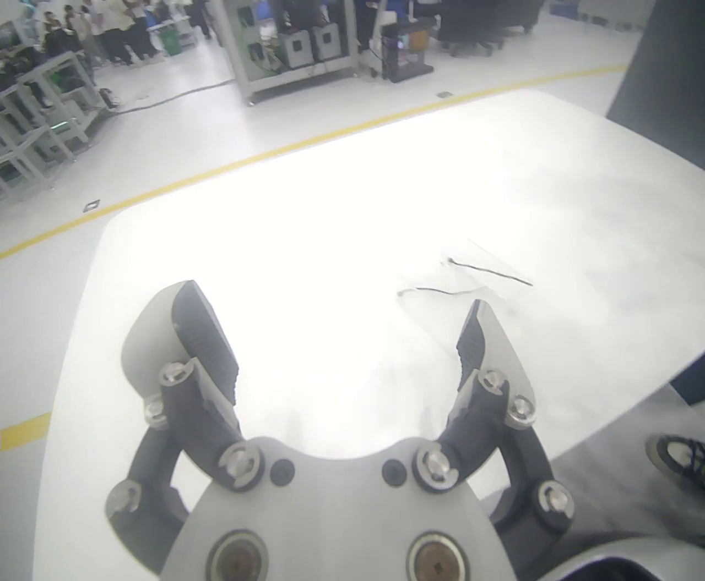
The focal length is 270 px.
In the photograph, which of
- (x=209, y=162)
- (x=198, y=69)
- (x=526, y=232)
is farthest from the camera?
(x=198, y=69)

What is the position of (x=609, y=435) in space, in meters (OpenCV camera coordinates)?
(0.225, 0.122, 0.201)

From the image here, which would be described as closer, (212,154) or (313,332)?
(313,332)

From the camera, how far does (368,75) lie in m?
2.77

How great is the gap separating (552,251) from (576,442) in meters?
0.22

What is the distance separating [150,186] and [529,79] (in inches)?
135.17

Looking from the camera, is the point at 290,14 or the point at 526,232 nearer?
the point at 526,232

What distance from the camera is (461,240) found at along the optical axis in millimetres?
341

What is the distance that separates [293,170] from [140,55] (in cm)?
781.3

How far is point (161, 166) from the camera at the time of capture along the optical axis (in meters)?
2.13

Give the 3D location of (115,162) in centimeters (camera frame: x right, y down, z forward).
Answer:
(-213.8, -120.7, 233.8)

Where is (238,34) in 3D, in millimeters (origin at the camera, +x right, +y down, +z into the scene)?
(-953, -2330, 2241)

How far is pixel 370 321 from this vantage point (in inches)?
11.45

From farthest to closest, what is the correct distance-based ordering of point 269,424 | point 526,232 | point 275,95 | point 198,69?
1. point 198,69
2. point 275,95
3. point 526,232
4. point 269,424

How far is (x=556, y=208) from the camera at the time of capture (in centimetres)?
35.5

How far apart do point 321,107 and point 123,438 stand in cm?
283.4

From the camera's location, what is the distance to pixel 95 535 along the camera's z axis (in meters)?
0.20

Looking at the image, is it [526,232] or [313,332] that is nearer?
[313,332]

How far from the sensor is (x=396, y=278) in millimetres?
320

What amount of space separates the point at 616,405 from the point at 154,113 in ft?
14.32

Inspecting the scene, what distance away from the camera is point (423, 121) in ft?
1.81

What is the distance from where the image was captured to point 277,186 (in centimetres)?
47.4

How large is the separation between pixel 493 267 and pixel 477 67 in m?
3.45
